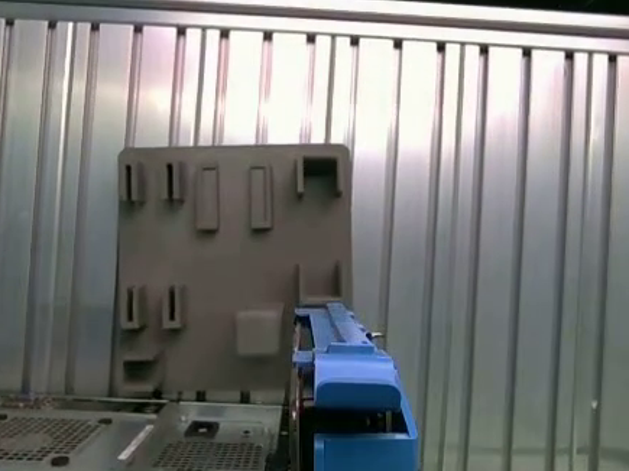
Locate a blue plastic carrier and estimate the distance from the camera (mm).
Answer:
(350, 455), 110 mm

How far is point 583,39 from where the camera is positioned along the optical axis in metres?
0.524

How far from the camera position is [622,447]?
1.703 ft

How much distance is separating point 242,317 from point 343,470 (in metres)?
0.402

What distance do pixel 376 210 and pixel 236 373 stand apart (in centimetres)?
19.2

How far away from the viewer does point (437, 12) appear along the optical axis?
1.718 ft

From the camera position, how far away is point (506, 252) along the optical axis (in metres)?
0.521

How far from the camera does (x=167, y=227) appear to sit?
1.666 feet

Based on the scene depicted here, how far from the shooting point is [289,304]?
19.97 inches

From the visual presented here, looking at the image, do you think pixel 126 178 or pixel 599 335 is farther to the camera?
pixel 599 335

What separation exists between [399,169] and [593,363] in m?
0.250

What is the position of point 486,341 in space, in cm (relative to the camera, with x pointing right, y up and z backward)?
(15.6, -9.6, -51.8)

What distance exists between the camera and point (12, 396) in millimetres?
487

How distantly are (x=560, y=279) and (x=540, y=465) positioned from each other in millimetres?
170

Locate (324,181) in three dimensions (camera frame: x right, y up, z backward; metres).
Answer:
(0.009, 0.048, -0.511)

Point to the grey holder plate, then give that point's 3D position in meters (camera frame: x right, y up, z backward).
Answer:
(233,268), at (-0.072, -0.029, -0.508)

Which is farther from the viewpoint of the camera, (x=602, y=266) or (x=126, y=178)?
(x=602, y=266)

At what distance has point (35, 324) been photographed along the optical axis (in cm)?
51.0
